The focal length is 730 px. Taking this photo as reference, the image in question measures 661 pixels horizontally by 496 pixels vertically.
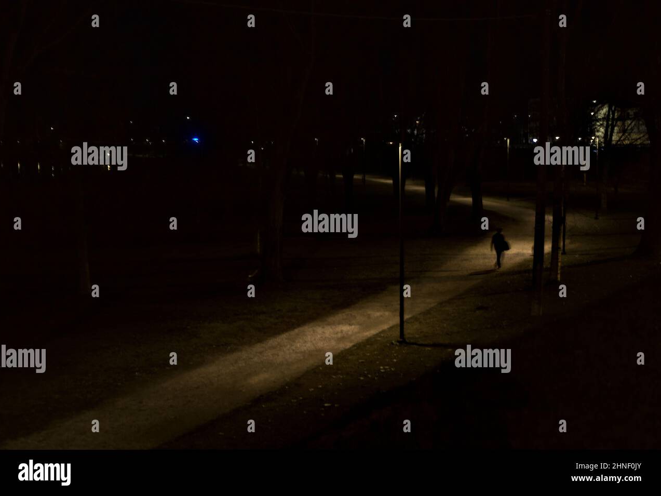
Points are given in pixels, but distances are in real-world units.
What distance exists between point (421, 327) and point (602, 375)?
16.9ft

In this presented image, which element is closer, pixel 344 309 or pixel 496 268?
pixel 344 309

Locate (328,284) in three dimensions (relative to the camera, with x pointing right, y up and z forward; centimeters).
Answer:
(-4, -103, 2077)

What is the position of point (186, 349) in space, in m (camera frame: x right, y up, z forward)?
(-2.70, -1.91, 13.72)

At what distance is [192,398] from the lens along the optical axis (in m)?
10.7

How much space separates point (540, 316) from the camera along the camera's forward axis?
1543 cm

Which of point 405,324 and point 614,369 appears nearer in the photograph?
point 614,369

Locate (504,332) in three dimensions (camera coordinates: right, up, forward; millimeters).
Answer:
(3403, -1641, 14285)

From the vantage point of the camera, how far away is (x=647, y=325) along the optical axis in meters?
13.4

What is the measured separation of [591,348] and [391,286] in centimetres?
869

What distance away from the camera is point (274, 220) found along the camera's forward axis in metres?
21.0

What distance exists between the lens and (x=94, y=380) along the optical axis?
11.7 m

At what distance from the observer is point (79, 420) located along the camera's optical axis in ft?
32.1

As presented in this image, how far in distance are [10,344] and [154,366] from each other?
335 centimetres

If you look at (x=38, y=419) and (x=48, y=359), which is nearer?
(x=38, y=419)

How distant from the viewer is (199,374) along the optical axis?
39.6 feet

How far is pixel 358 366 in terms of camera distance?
12.4 metres

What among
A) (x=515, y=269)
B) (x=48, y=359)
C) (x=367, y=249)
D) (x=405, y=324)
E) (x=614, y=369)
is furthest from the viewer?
(x=367, y=249)

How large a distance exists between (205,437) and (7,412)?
3083 mm

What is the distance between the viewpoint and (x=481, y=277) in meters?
21.2

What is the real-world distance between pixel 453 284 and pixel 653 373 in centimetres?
984

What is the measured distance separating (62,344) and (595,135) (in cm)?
3046
